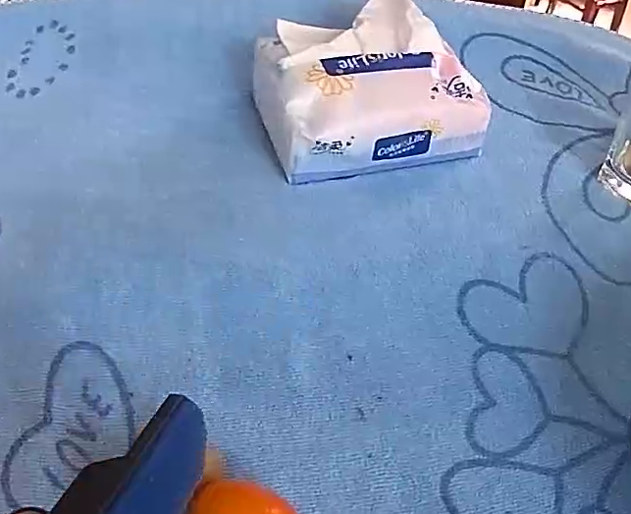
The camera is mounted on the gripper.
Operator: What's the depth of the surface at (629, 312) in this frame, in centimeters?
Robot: 28.8cm.
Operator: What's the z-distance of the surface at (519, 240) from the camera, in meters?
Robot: 0.316m.
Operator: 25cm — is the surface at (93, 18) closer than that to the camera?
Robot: Nope.
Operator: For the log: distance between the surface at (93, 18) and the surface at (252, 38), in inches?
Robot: 4.9in.
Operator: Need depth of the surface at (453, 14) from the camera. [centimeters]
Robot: 45.7cm.
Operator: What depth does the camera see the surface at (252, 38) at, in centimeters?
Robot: 41.3cm.
